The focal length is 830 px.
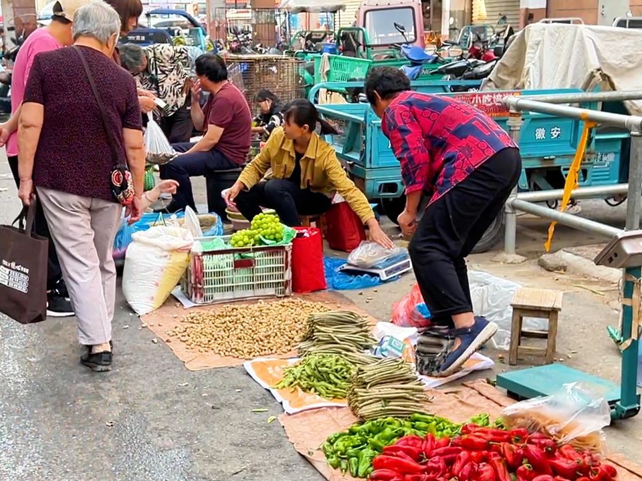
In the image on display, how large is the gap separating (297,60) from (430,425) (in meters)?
11.0

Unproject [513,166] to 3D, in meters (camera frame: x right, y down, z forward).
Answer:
(1.04, -0.40, 4.53)

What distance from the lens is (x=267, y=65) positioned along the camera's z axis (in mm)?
13598

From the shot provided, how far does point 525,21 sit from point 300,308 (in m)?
21.1

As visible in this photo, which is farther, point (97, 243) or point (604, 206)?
point (604, 206)

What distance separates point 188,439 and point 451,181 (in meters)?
1.93

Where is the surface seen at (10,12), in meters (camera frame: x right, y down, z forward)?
(-9.58, -7.04, 25.52)

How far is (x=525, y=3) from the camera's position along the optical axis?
23.9 m

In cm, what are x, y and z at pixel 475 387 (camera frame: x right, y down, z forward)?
(81, 78, 441)

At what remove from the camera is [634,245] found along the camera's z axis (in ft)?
11.7

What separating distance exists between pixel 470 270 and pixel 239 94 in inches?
111

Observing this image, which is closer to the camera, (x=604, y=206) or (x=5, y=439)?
(x=5, y=439)

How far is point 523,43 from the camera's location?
8468mm

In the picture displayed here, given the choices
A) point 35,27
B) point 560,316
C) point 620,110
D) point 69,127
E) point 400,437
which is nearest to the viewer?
point 400,437

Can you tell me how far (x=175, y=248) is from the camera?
18.6 ft

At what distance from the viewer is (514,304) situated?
473 cm

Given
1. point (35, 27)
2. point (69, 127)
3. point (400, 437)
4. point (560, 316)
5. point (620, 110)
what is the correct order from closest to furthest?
point (400, 437) < point (69, 127) < point (560, 316) < point (620, 110) < point (35, 27)

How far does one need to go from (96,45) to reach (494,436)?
2.85 m

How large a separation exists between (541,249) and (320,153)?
228cm

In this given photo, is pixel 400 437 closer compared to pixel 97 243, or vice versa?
pixel 400 437

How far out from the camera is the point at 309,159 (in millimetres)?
6531

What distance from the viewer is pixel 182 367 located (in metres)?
4.75

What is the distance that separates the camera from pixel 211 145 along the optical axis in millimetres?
7619
